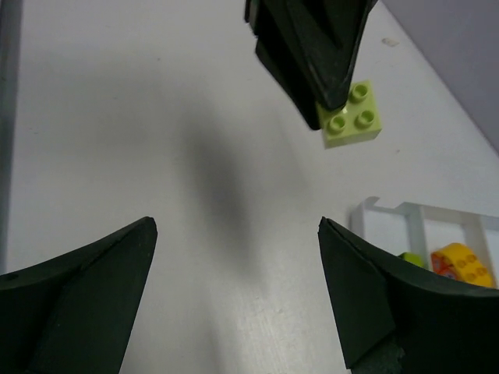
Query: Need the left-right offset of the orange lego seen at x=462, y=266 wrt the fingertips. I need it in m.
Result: 0.248 m to the right
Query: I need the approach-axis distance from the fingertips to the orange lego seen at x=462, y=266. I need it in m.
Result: 0.071 m
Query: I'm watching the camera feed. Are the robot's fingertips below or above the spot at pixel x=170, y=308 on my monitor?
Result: above
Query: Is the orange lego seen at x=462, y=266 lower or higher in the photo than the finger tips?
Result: lower
